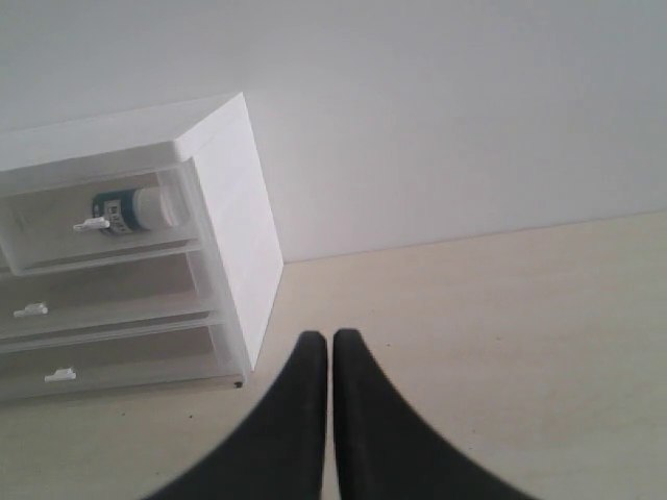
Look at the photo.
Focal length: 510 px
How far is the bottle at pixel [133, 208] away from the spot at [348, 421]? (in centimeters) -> 38.2 cm
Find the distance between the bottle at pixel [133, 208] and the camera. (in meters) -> 0.422 m
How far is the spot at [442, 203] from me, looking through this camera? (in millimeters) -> 656 mm
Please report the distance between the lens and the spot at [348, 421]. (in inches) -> 3.2 in
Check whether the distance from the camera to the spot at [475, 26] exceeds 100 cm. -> No
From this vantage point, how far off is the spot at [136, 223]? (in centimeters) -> 42.7 cm
